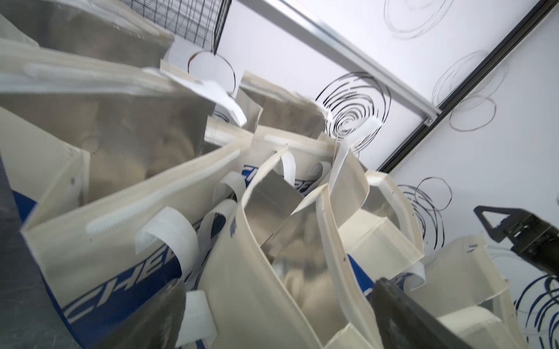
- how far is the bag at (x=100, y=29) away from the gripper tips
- 0.347 m.
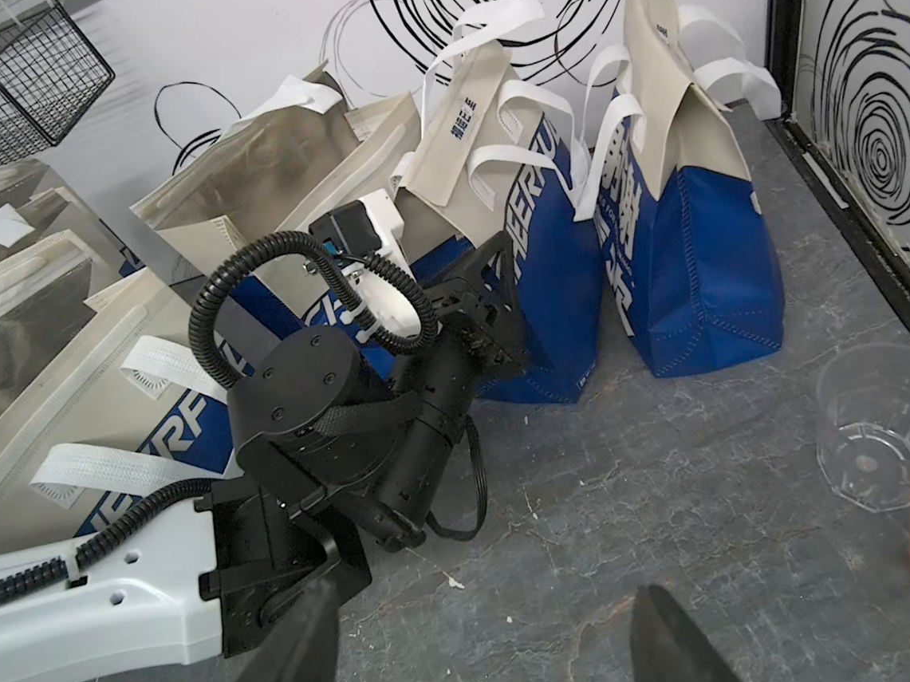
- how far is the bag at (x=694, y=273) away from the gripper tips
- 0.371 m.
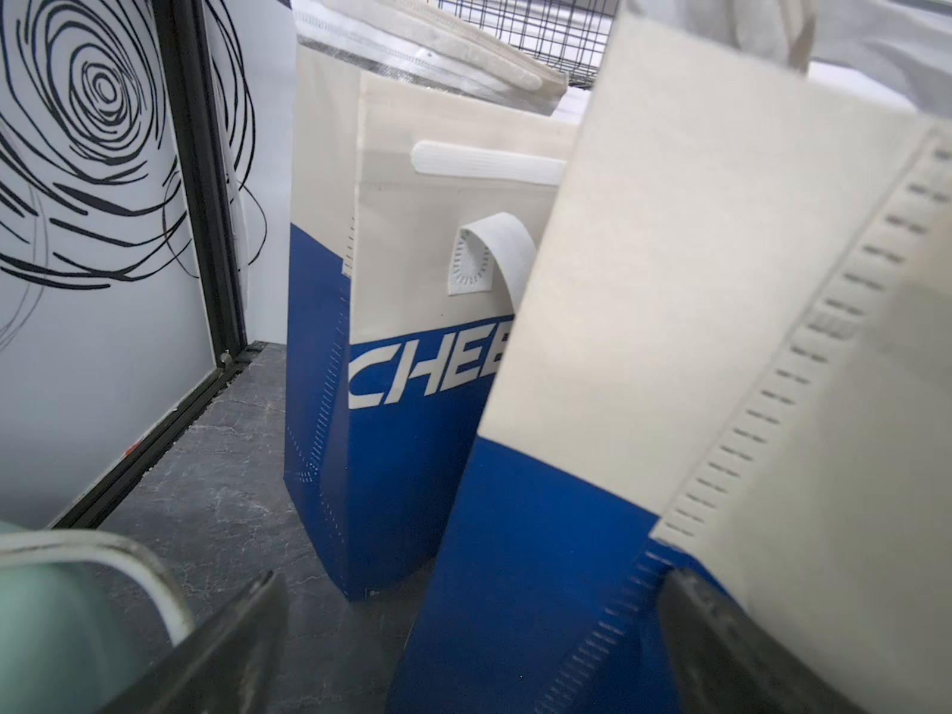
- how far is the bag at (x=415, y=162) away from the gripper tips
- 0.121 m.
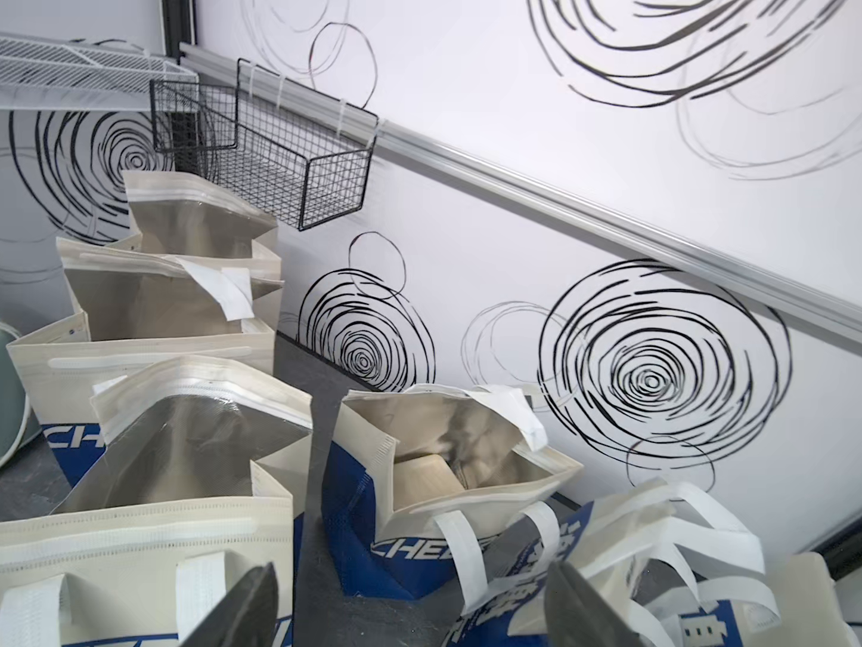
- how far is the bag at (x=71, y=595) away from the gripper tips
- 0.250 m.
